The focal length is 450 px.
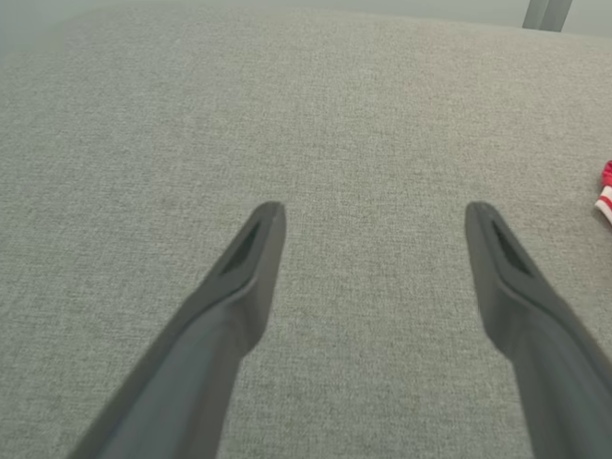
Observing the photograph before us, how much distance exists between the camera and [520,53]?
36.6 cm

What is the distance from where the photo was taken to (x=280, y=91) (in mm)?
307

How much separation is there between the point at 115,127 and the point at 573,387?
10.99 inches

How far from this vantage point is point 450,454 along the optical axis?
0.164 m

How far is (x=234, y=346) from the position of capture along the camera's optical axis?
0.263ft

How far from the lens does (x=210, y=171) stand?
0.821 feet

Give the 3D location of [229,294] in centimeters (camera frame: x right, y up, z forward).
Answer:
(-1.3, -1.1, 8.0)

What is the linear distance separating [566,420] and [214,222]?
0.615ft

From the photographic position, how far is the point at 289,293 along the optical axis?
0.202 meters

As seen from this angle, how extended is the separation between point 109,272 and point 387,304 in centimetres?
12.3

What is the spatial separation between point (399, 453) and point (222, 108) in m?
0.222

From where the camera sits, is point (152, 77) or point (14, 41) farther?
point (14, 41)

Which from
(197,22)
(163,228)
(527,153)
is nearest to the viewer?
(163,228)

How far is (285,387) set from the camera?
0.585ft

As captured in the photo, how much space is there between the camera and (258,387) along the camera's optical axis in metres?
0.178

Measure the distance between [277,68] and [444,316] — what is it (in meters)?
0.225

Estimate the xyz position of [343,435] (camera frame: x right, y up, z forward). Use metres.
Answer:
(0.014, -0.075, 0.168)

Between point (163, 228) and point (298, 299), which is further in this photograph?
point (163, 228)

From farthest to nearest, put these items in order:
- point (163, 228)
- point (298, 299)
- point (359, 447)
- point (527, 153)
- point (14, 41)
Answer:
1. point (14, 41)
2. point (527, 153)
3. point (163, 228)
4. point (298, 299)
5. point (359, 447)

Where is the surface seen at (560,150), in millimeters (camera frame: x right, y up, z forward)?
(158, 48, 261)

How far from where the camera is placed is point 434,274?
205 mm

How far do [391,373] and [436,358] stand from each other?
1.9 centimetres

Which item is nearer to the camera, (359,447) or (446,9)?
(359,447)
